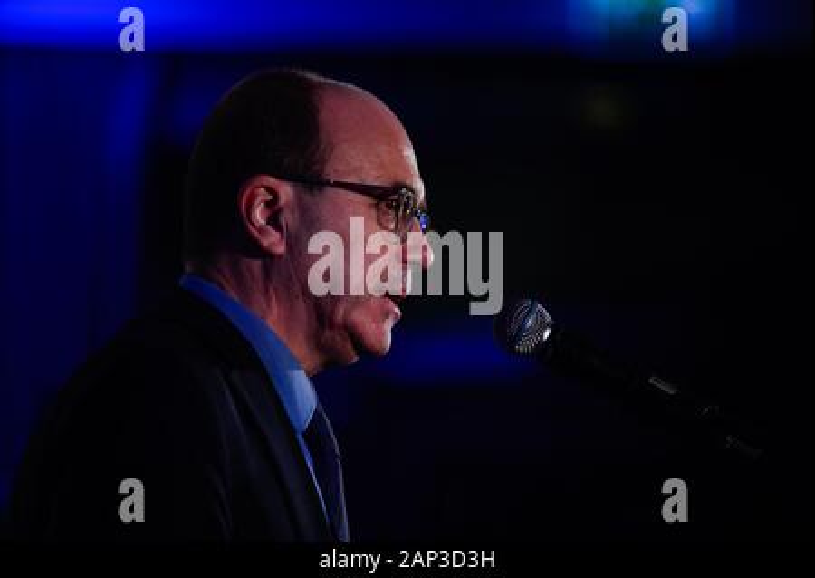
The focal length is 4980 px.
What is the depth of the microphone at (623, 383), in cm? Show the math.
Edge pixels: (500, 312), (751, 459)
True size across the view ≈ 24.1 cm
Size in pixels = √((751 - 500)² + (459 - 312)²) = 291 px
Distance from the camera = focal length × true size / size in pixels = 4980 × 24.1 / 291 = 412.4 cm
